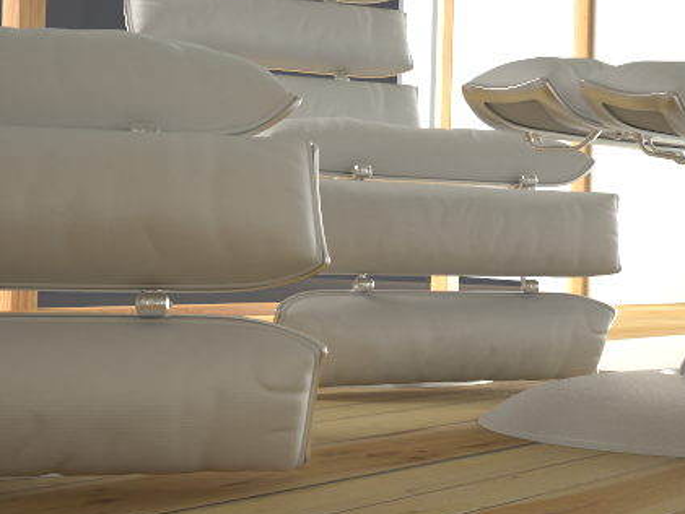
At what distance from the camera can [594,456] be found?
1.46 meters

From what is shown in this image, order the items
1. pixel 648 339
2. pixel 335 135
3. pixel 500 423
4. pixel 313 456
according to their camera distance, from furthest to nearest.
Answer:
pixel 648 339 → pixel 335 135 → pixel 500 423 → pixel 313 456

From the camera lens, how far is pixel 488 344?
206cm

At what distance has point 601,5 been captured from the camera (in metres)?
5.82

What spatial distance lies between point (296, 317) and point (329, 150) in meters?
0.25

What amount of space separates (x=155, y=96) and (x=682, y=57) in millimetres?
5265

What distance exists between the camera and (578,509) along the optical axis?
1157 mm

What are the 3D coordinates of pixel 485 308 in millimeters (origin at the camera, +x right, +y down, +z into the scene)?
(208, 74, 2080)

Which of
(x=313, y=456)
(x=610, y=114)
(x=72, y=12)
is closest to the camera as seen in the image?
(x=313, y=456)

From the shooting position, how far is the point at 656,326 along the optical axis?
164 inches

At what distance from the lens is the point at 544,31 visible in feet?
18.3

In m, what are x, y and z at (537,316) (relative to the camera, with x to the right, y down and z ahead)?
(0.29, 0.09, 2.11)

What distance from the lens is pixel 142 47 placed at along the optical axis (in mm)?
1304

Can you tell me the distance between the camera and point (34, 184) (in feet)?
3.76

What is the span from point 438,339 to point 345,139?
312 millimetres

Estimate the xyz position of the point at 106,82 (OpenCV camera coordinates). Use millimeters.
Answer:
(-206, -154, 1278)

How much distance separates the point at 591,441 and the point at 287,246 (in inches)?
19.4

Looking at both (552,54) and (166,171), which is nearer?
(166,171)

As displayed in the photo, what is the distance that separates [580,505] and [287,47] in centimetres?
159

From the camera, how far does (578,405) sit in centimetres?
160

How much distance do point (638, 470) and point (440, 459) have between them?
19cm

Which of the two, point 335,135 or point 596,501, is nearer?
point 596,501
